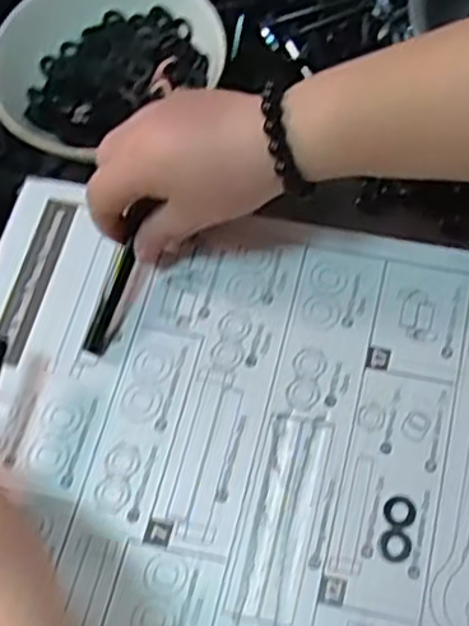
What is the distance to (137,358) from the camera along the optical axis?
1.342 feet

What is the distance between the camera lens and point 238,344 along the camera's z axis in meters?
0.41

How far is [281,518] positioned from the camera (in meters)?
0.36

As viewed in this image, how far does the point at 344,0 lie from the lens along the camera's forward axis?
1.609ft

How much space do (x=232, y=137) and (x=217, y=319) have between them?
0.336 feet

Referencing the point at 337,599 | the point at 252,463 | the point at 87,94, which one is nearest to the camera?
the point at 337,599

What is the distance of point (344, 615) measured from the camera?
0.34m

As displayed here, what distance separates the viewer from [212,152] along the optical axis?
35.9 centimetres

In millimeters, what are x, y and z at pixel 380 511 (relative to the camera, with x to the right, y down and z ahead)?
(71, 97, 357)

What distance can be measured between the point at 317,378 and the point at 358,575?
0.10 metres

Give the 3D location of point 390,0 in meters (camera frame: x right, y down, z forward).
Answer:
(0.103, -0.204, 0.491)

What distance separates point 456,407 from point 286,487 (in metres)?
0.10

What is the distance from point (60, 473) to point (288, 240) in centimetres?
17.0

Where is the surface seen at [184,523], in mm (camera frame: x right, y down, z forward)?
(-23, 102, 368)

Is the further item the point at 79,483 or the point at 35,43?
the point at 35,43

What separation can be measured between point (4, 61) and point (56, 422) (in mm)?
230

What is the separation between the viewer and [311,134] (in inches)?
13.55

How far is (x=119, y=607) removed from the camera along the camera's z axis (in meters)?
0.36

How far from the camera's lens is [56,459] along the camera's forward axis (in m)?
0.39

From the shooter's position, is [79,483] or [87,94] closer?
[79,483]

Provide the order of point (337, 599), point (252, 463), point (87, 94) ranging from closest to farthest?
1. point (337, 599)
2. point (252, 463)
3. point (87, 94)

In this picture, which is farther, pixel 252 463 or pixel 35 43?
pixel 35 43

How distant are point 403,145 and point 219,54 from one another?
180mm
